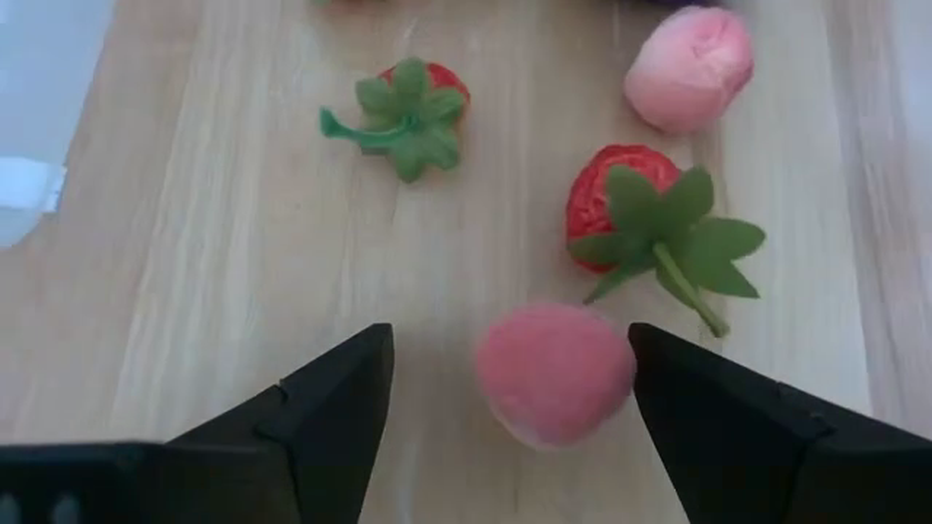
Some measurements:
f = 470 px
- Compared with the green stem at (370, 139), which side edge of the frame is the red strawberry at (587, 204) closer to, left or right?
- Right.
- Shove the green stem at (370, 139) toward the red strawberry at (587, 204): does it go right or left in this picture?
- Right.
